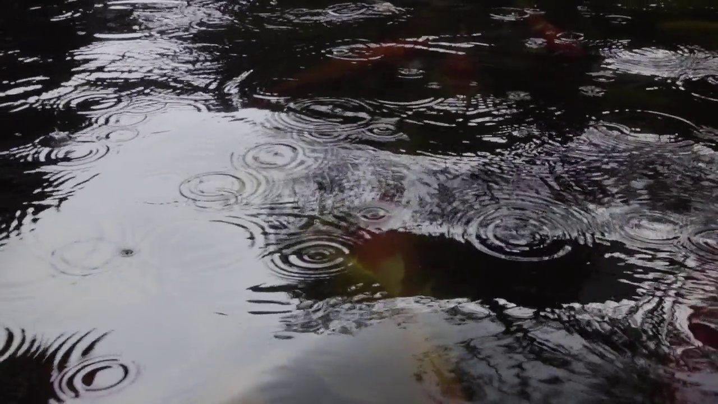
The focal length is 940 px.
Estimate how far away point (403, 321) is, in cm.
180.0
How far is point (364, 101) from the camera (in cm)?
250.7
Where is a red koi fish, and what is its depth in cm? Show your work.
Pixel: (351, 65)
Endpoints: (271, 90), (418, 42)
Apparent size = √((418 - 271)² + (90 - 42)²) = 155 px
Physical size ≈ 45.0 cm
Depth = focal length × physical size / apparent size = 940 × 45.0 / 155 = 272.9 cm
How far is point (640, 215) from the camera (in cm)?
202.2
